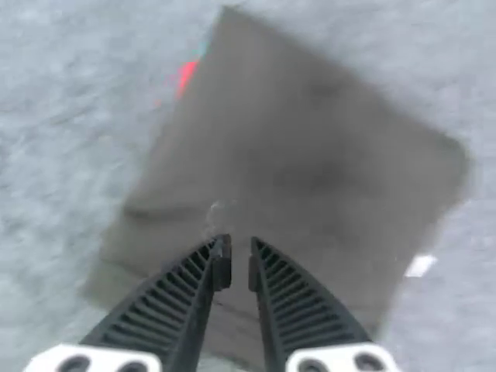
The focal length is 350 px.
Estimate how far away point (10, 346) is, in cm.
20.2
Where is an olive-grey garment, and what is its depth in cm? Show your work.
Location: (281, 150)
Edges: (212, 351), (355, 76)
Size in the image = √((355 − 212)² + (351 − 76)²) = 310 px
Physical size ≈ 22.2 cm
Depth = focal length × physical size / size in the image = 350 × 22.2 / 310 = 25.1 cm
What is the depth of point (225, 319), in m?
0.23
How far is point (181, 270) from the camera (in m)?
0.11
